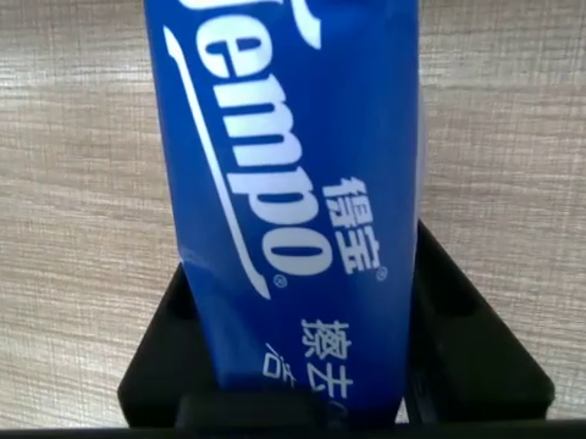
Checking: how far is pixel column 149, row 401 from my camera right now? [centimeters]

About 6.8cm.

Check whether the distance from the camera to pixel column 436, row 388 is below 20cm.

Yes.

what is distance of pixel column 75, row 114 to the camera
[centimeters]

About 13.9cm.

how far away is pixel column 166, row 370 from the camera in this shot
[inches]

About 2.9in.

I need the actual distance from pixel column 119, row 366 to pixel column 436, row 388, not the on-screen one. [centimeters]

About 12.9cm.

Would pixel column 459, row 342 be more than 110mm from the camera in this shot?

No.

